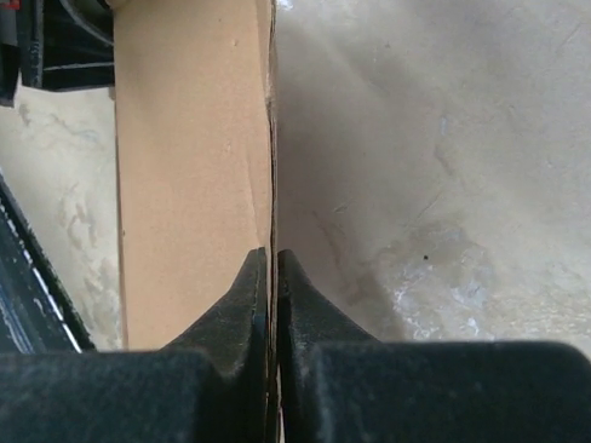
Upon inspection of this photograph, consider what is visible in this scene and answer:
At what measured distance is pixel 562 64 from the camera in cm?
21.9

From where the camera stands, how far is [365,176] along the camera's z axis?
27.1cm

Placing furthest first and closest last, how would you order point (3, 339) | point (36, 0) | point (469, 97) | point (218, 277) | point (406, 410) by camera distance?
point (3, 339) → point (469, 97) → point (36, 0) → point (218, 277) → point (406, 410)

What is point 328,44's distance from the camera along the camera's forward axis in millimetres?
274

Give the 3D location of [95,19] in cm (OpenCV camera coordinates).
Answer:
(-9.5, -9.6, 21.8)

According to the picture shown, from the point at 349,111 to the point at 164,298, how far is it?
0.15m

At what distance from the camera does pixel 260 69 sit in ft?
0.54

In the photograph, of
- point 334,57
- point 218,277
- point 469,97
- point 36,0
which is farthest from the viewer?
point 334,57

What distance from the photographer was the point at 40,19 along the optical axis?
20.2 centimetres

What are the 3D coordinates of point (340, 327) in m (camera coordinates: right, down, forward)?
(0.008, 0.019, 0.085)

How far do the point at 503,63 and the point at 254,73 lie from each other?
0.14m

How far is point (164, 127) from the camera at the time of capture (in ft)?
0.64

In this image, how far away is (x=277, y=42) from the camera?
291 millimetres

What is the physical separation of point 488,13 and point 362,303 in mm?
166

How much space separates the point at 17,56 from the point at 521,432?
26.6cm

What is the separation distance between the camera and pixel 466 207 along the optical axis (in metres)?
0.25

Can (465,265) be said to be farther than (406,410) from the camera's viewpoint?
Yes

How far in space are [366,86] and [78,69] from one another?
16.2 cm

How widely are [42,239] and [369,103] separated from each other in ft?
1.08

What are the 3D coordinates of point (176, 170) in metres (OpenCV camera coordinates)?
(-0.048, -0.021, 0.188)

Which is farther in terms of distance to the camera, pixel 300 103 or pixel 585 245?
pixel 300 103

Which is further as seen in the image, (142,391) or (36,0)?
(36,0)

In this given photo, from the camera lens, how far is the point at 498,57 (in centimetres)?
23.2
